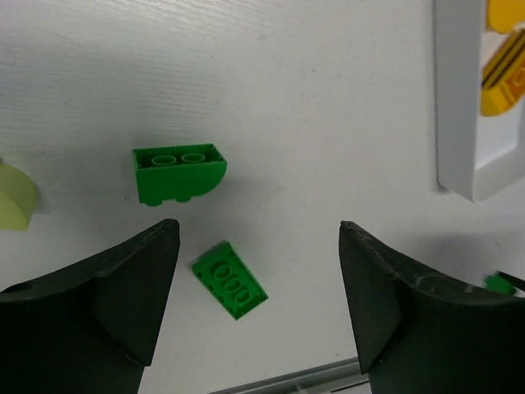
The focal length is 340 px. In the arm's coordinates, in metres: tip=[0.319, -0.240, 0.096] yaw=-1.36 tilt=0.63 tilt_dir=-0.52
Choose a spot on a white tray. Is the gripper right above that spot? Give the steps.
White tray: at (486, 154)
Going straight down, the gripper lands at: (222, 187)
Gap right in the image ≈ 0.269 m
Gap up in the image ≈ -0.026 m (as if seen from straight overhead; perspective puts the point's pixel above the landing spot)
Image right, in the arm's axes = (cos(yaw), sin(yaw)) = (cos(-1.36), sin(-1.36)) = (0.209, -0.978)
Image up, in the arm's axes = (-sin(yaw), cos(yaw)) = (0.978, 0.209)
Move = gap right × image right + gap up × image up = 0.269 × (0.209, -0.978) + (-0.026) × (0.978, 0.209) = (0.031, -0.269) m
New position = tip + move = (0.319, -0.240) + (0.031, -0.269) = (0.350, -0.509) m
Distance to move = √(0.031² + (-0.269)²) = 0.271 m
Lined up (within 0.02 m)? 0.271 ≥ 0.02, so no
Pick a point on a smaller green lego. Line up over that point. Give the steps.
Smaller green lego: at (219, 269)
Going straight down, the gripper lands at: (222, 187)
Gap right in the image ≈ 0.001 m
Gap up in the image ≈ -0.076 m
Image right, in the arm's axes = (cos(yaw), sin(yaw)) = (cos(-1.36), sin(-1.36)) = (0.209, -0.978)
Image up, in the arm's axes = (-sin(yaw), cos(yaw)) = (0.978, 0.209)
Move = gap right × image right + gap up × image up = 0.001 × (0.209, -0.978) + (-0.076) × (0.978, 0.209) = (-0.074, -0.017) m
New position = tip + move = (0.319, -0.240) + (-0.074, -0.017) = (0.245, -0.257) m
Distance to move = √((-0.074)² + (-0.017)²) = 0.076 m
Lined up before moving (within 0.02 m)? 0.076 ≥ 0.02, so no
